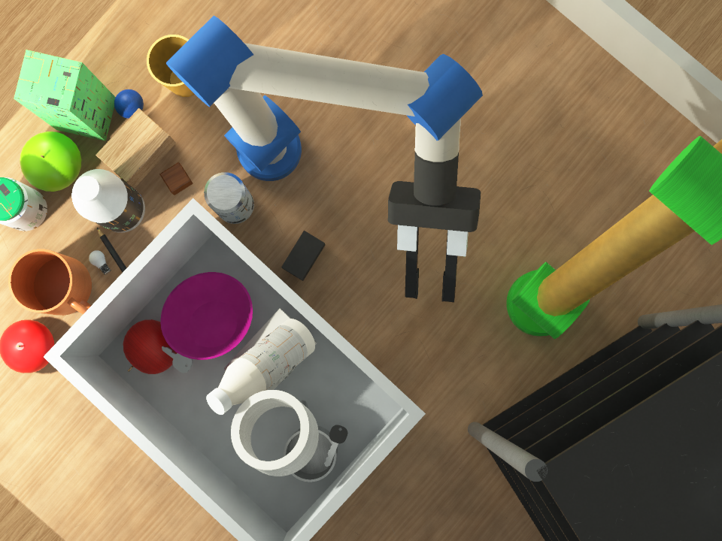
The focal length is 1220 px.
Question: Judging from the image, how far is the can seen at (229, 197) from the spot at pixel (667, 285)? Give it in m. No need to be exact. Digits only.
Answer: 0.6

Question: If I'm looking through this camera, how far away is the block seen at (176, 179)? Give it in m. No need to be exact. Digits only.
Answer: 1.7

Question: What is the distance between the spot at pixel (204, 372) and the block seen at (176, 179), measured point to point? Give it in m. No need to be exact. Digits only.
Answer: 0.3

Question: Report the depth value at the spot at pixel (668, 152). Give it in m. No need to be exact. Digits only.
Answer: 1.7

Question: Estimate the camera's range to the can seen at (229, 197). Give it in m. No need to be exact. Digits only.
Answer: 1.6

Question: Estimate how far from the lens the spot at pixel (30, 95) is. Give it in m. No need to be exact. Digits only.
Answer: 1.5

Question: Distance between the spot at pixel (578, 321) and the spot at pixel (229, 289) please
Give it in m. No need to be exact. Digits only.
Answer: 0.5

